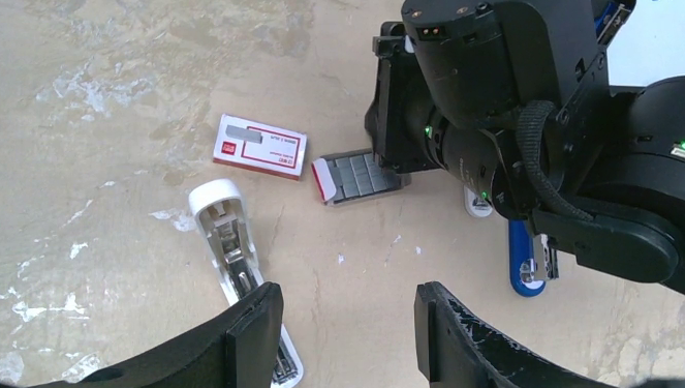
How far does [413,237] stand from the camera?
1.280 ft

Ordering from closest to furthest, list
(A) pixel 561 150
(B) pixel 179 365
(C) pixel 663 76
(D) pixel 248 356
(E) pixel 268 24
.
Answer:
(B) pixel 179 365
(D) pixel 248 356
(A) pixel 561 150
(E) pixel 268 24
(C) pixel 663 76

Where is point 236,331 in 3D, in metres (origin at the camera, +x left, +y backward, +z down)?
(0.023, -0.098, 0.030)

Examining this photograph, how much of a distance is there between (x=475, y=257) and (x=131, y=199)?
29.1cm

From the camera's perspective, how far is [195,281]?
1.108 ft

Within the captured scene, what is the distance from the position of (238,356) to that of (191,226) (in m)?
0.268

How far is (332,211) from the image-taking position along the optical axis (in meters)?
0.377

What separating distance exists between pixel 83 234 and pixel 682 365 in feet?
1.892

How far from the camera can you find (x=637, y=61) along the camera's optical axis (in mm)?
442

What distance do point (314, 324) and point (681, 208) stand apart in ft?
0.879

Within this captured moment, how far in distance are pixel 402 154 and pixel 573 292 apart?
0.252m

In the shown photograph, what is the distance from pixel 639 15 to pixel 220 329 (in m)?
0.484

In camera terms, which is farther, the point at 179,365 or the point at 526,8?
the point at 526,8

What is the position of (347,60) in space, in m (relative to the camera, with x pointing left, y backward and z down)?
(-0.006, -0.415, -0.122)

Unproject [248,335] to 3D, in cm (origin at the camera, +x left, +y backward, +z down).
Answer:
(2.2, -10.4, 3.3)

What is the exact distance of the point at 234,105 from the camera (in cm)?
37.8

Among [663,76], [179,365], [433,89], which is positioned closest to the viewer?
[179,365]

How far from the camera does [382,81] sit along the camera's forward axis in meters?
0.285

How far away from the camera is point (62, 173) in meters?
0.334

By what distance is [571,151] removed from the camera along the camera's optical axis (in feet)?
0.602

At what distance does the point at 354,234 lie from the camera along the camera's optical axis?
0.377 m

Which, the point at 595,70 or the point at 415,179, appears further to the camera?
the point at 415,179

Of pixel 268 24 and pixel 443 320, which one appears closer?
pixel 443 320
